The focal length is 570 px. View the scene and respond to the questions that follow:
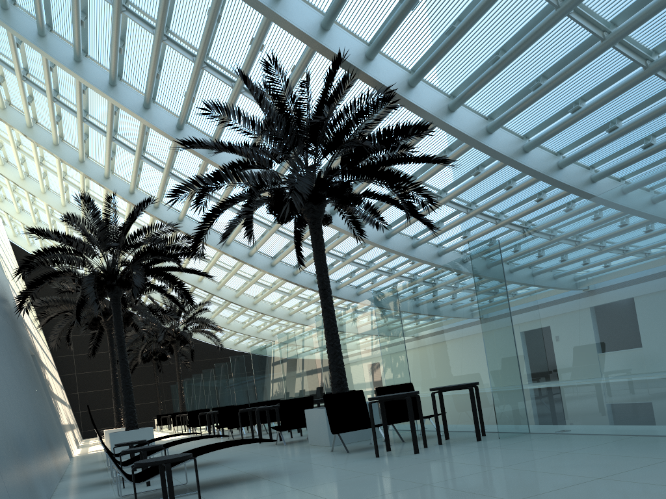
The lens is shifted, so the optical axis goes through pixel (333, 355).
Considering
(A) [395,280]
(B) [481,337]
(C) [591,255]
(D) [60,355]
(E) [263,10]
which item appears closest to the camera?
(C) [591,255]

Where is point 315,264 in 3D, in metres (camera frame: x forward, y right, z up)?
(10.46, -0.33, 1.68)

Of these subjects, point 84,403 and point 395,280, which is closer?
point 395,280

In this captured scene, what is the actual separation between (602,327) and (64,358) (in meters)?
36.0

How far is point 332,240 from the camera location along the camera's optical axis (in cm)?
1949

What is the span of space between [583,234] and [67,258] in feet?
37.1

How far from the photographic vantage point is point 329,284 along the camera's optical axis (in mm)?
10390

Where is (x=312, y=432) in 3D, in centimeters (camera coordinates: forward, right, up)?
(1016, -37, -139)

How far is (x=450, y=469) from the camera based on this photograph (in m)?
5.63

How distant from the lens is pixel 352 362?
12335mm

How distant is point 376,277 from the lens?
881 inches

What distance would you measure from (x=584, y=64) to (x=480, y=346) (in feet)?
17.0

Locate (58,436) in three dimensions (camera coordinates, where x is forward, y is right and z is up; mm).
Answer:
(14187, -6859, -2054)

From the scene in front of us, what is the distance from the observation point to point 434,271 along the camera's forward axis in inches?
361

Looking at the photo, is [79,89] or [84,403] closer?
[79,89]

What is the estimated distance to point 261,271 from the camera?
23549mm

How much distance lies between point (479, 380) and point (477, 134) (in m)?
5.75

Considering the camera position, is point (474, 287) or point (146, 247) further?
point (146, 247)

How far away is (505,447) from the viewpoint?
6615 mm

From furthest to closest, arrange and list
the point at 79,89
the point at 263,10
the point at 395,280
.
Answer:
the point at 395,280 > the point at 79,89 > the point at 263,10

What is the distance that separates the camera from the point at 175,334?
90.7ft

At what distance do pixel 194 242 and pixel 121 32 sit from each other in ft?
21.4

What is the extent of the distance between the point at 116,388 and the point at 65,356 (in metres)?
19.3
